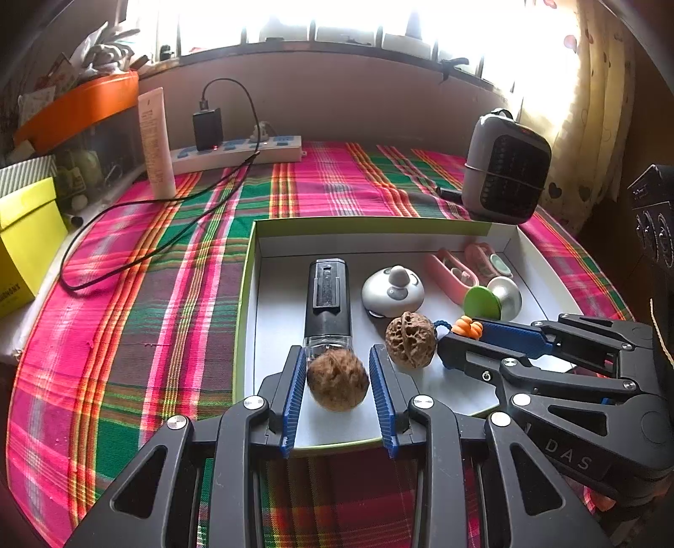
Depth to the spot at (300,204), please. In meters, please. 0.260 m.
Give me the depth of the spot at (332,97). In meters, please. 0.423 m.
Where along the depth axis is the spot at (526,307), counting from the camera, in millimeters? 181 mm.
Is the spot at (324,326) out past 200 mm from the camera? Nope.
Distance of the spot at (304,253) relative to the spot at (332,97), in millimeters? 422 mm.
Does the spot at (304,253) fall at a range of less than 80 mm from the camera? Nope.
